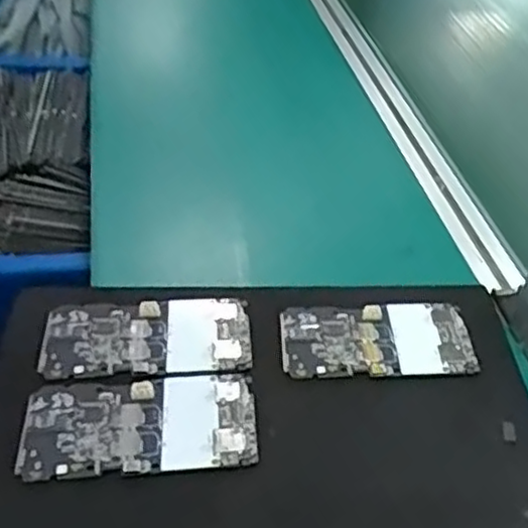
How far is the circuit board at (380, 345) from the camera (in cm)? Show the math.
Edge pixels: (281, 343), (470, 338)
Actual size ~ 13.2 cm
Apparent size = sqrt((470 - 281)**2 + (343 - 338)**2) = 189 px
Focal length ~ 720 px
Depth = focal length * actual size / apparent size = 720 * 13.2 / 189 = 50.3 cm
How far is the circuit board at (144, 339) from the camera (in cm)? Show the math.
Edge pixels: (40, 343), (251, 332)
Actual size ~ 14.1 cm
Apparent size = sqrt((251 - 40)**2 + (343 - 332)**2) = 211 px
Depth = focal length * actual size / apparent size = 720 * 14.1 / 211 = 48.1 cm
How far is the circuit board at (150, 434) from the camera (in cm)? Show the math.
Edge pixels: (19, 437), (257, 420)
Actual size ~ 14.2 cm
Apparent size = sqrt((257 - 19)**2 + (437 - 420)**2) = 239 px
Depth = focal length * actual size / apparent size = 720 * 14.2 / 239 = 42.8 cm
